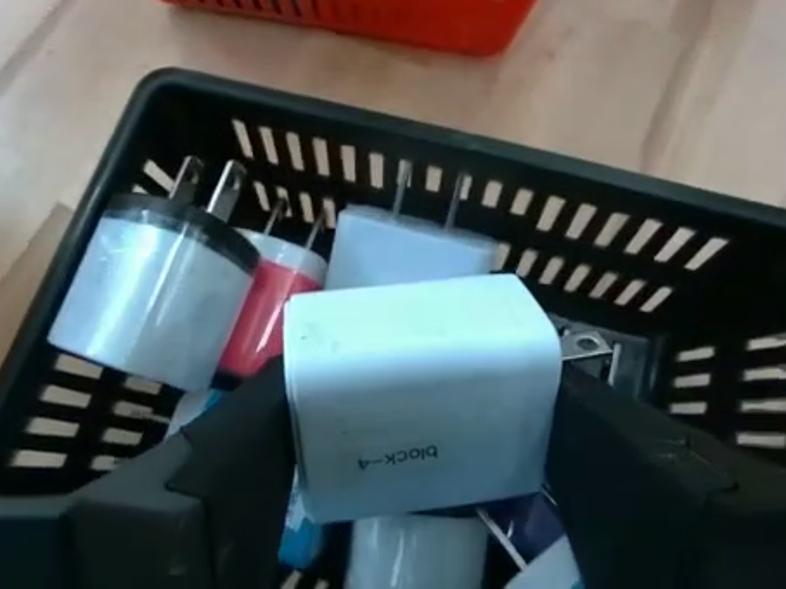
In this photo, of the white charger block and the black bin, the more distant one is the black bin.
The white charger block has a width of 4.4 cm.
From where the picture was taken, the white round-bodied plug is about 10.0 cm away.
